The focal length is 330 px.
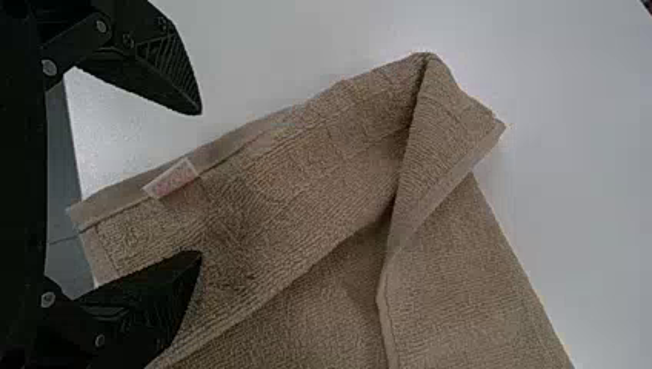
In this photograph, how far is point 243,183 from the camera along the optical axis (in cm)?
21.2

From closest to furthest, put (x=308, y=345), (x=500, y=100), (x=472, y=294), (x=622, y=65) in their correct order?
(x=308, y=345), (x=472, y=294), (x=500, y=100), (x=622, y=65)

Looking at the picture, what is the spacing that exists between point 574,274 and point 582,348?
0.049 metres

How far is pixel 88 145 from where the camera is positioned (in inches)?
7.65

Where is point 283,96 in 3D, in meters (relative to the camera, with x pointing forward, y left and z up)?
(0.236, 0.030, 0.062)

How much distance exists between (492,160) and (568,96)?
125 millimetres

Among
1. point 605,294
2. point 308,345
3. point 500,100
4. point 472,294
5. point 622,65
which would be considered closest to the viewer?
point 308,345

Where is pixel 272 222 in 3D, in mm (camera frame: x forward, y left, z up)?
(210, 34, -25)

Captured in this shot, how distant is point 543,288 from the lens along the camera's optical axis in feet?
0.755

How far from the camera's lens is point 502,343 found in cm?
20.5

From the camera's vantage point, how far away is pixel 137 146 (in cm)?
20.0

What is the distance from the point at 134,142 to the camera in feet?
0.659

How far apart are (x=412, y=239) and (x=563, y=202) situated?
140mm

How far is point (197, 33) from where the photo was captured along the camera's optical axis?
0.780ft

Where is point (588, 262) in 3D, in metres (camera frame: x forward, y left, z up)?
(0.246, -0.196, -0.059)

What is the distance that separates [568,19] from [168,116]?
406 millimetres

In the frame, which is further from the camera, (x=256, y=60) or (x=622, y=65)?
(x=622, y=65)

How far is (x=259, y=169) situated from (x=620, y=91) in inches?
14.32

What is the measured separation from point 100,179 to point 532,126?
32.3cm

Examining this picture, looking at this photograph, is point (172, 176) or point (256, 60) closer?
point (172, 176)

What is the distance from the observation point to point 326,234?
0.693 feet

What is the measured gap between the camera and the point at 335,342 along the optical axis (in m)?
0.188
